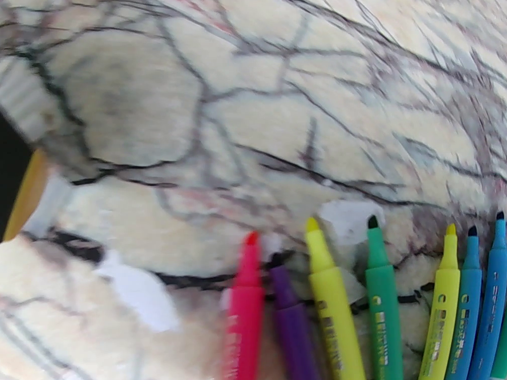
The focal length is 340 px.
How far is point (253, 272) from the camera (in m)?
0.15
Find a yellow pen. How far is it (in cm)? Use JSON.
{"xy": [328, 285], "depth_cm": 14.7}
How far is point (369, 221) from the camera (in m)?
0.16
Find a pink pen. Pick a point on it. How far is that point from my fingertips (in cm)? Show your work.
Where the fingertips would meet: at (233, 375), depth: about 9.0 cm
Pink pen: at (242, 327), depth: about 14.3 cm
Ahead = object depth - fingertip depth = 14.3 - 9.0 = 5.3 cm
Right of the fingertips: about 0.5 cm
Down from the fingertips: about 0.4 cm
Distance = sqrt(ahead^2 + right^2 + down^2) = sqrt(5.3^2 + 0.5^2 + 0.4^2) = 5.3 cm
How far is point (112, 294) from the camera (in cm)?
16.2
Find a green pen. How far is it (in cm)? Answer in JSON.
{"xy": [379, 275], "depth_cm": 14.8}
